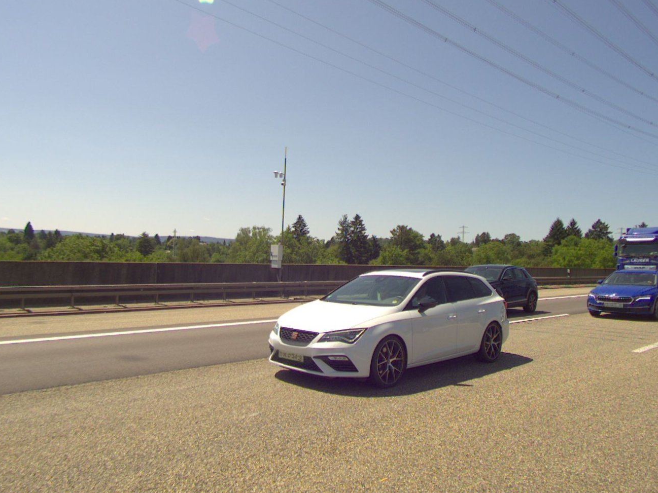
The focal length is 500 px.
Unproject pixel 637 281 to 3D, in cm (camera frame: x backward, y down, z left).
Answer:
(-1625, 106, -938)

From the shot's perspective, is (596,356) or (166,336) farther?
(166,336)

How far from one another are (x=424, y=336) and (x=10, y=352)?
648 centimetres

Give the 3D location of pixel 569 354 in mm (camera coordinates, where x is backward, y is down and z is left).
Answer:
(-8937, 1779, -4090)

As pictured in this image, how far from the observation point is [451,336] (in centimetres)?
718

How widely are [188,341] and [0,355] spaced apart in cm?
307

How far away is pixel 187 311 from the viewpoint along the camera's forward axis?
14.8 meters

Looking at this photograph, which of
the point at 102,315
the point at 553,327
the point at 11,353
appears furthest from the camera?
the point at 102,315

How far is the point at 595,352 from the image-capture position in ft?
29.9

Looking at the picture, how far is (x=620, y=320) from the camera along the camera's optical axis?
14.8 meters

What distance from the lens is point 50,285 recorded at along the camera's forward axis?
44.3ft

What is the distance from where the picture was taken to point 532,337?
416 inches

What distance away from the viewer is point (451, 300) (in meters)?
7.34

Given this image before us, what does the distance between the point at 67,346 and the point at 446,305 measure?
20.8ft

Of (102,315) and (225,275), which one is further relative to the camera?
(225,275)

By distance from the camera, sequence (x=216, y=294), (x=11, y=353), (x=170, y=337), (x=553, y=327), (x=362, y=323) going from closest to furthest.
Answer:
1. (x=362, y=323)
2. (x=11, y=353)
3. (x=170, y=337)
4. (x=553, y=327)
5. (x=216, y=294)

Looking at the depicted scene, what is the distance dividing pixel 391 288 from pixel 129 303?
10.5 metres

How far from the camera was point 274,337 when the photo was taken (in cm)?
660

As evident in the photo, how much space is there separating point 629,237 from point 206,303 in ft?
87.3

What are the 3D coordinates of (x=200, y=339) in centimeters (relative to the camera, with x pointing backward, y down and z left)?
(-944, 171, 248)

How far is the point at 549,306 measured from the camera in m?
19.0

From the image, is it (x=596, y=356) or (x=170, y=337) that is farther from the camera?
(x=170, y=337)

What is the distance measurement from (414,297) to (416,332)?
121 cm
